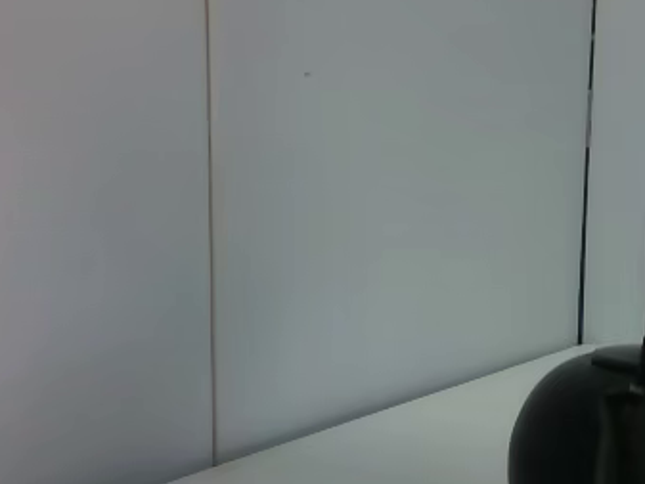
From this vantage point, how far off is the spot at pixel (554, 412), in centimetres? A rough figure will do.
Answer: 45 cm.
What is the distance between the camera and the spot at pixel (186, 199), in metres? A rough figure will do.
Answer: 0.60 m.
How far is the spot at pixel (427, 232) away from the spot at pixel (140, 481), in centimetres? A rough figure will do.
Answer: 27 cm.
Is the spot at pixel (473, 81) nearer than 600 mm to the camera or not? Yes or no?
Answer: No.
